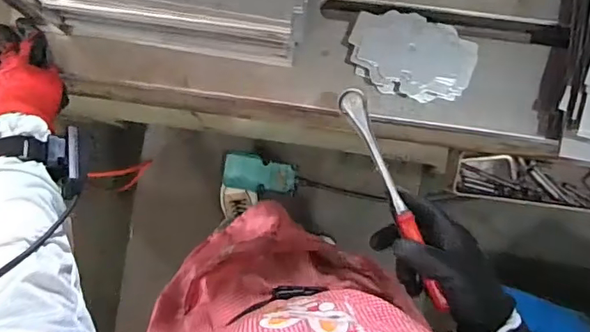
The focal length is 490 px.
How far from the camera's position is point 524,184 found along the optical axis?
824 mm

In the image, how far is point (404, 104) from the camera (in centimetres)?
55.9

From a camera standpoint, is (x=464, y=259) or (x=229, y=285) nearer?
(x=464, y=259)

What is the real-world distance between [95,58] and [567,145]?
524 mm

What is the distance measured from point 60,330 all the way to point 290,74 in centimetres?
34.6

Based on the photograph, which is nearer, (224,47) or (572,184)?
(224,47)

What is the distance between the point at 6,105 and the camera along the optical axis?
1.508 feet

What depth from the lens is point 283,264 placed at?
54.2 cm

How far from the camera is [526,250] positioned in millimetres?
1684

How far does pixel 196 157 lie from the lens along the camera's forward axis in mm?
1469

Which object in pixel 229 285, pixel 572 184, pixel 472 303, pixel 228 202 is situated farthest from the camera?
pixel 228 202

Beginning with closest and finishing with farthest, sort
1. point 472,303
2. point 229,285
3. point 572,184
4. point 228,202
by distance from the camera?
point 472,303 < point 229,285 < point 572,184 < point 228,202

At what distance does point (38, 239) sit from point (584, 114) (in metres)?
0.52

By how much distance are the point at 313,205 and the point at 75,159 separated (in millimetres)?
999

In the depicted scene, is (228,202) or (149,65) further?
(228,202)

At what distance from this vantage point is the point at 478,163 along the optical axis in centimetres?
83.3

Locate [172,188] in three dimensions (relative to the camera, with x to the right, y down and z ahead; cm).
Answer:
(-36.9, 6.7, 145.9)

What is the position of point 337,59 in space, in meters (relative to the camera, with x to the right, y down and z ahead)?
(0.047, -0.120, 0.566)

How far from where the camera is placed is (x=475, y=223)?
1693mm

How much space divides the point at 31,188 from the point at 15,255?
0.06 m

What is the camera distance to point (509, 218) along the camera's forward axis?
1.68 metres

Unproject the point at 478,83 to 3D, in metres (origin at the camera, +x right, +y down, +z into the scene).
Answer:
(0.201, -0.091, 0.563)

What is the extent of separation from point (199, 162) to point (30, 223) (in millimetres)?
1069
